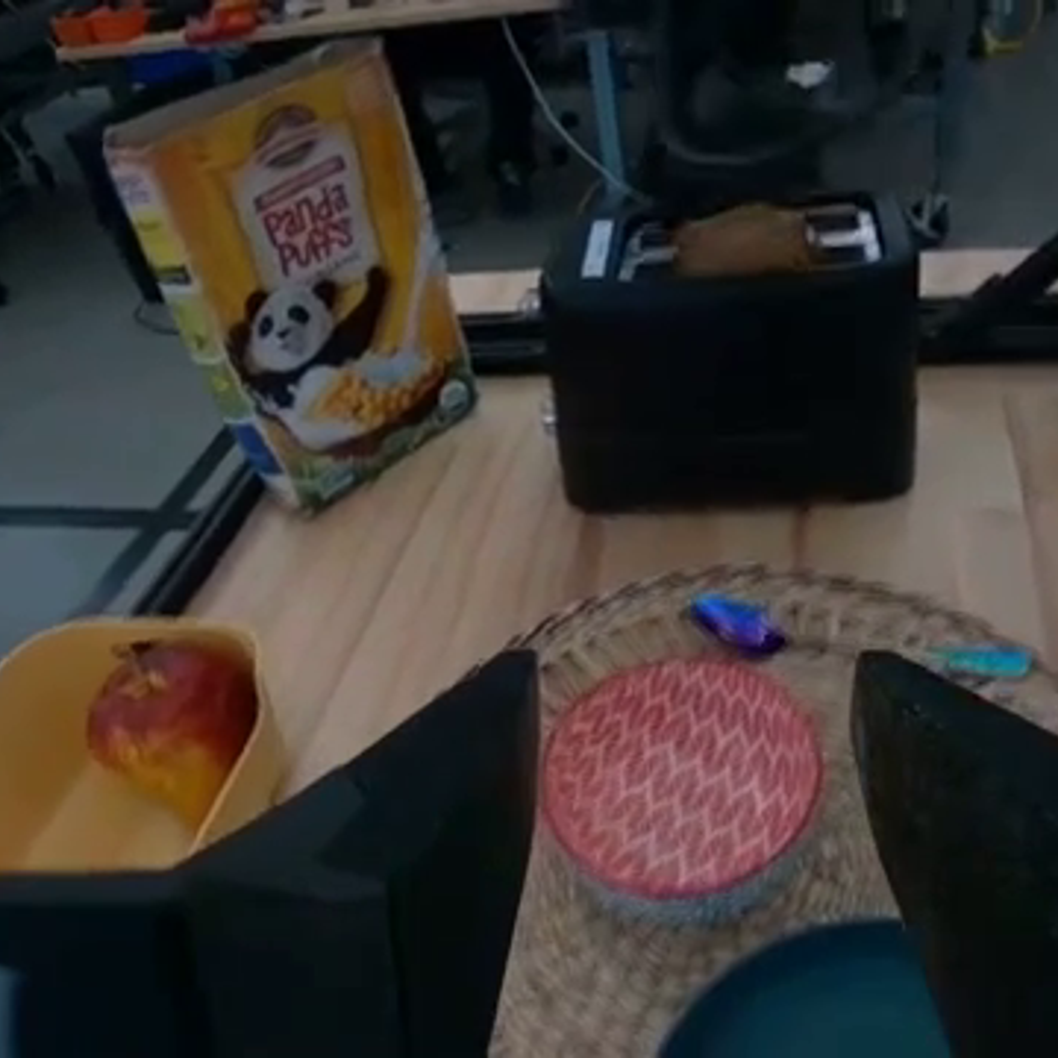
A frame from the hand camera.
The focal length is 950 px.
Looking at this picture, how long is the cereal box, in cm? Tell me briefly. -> close to 26.6 cm
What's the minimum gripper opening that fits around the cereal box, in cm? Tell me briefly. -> 18.8 cm
